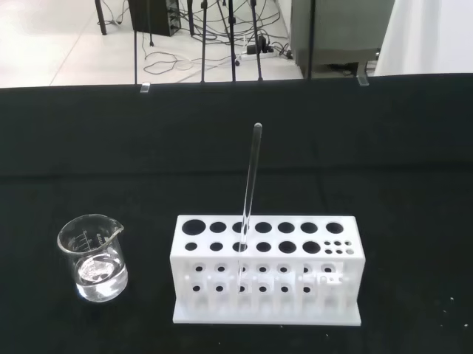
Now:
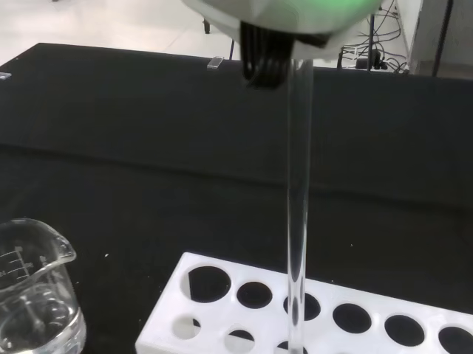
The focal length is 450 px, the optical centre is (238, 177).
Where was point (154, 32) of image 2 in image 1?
[51, 40]
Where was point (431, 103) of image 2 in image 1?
[298, 100]
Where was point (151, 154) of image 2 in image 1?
[124, 165]
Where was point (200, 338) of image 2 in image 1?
[198, 248]
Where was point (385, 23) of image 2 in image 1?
[266, 7]
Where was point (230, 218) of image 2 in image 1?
[188, 197]
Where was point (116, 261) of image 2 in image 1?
[127, 233]
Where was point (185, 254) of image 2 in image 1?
[179, 216]
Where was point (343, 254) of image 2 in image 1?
[257, 204]
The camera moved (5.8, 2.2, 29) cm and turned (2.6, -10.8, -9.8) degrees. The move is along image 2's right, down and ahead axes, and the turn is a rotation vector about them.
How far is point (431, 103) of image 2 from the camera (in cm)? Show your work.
Same point in image 1: (298, 100)
Lens distortion: small
Corrected for the turn = (298, 100) rotated by (-2.6, 10.8, 9.8) degrees = (398, 137)
Disparity in y = 137 - 103 = 34 px
Pixels from centre = 137 - 177 = -40 px
Depth = (focal length × move down - pixels from centre × move ahead) / disparity = (450 × 2.2 - (-40) × 29) / 34 = (990 - (-1160)) / 34 = 2150 / 34 = 63.2 cm
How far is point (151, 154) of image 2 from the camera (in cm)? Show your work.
Same point in image 1: (124, 165)
Lens distortion: small
Corrected for the turn = (124, 165) rotated by (-2.6, 10.8, 9.8) degrees = (213, 174)
Disparity in x = 213 - 151 = 62 px
Pixels from centre = 213 - 238 = -25 px
Depth = (focal length × move right - pixels from centre × move ahead) / disparity = (450 × 5.8 - (-25) × 29) / 62 = (2610 - (-725)) / 62 = 3335 / 62 = 53.8 cm
